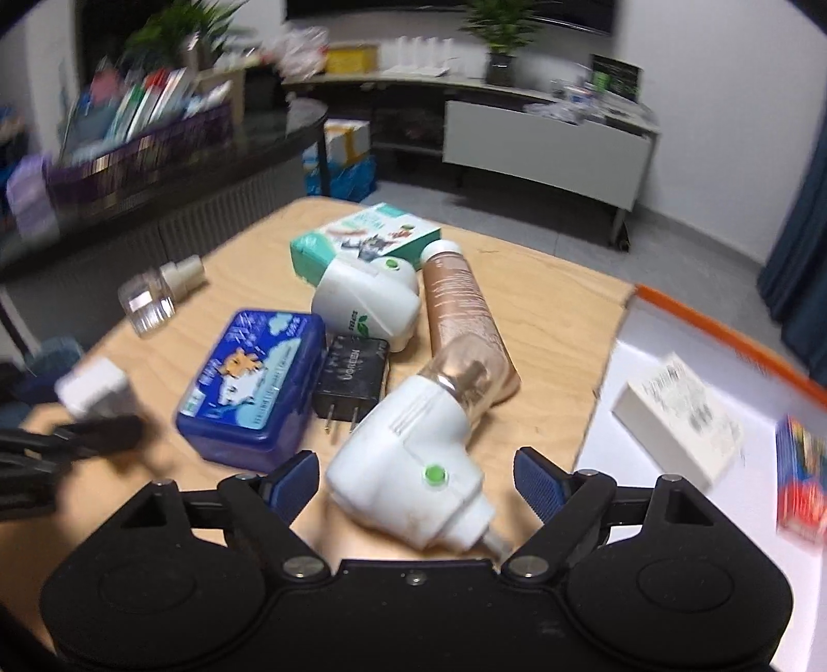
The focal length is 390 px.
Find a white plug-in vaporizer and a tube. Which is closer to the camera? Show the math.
White plug-in vaporizer: at (403, 474), depth ≈ 12.9 cm
Tube: at (458, 309), depth ≈ 23.3 cm
Depths: 12.9 < 23.3
Closer: white plug-in vaporizer
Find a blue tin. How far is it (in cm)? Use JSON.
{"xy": [245, 411], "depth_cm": 15.7}
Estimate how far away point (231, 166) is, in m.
0.354
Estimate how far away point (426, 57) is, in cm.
115.5
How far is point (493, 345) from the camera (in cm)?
21.1
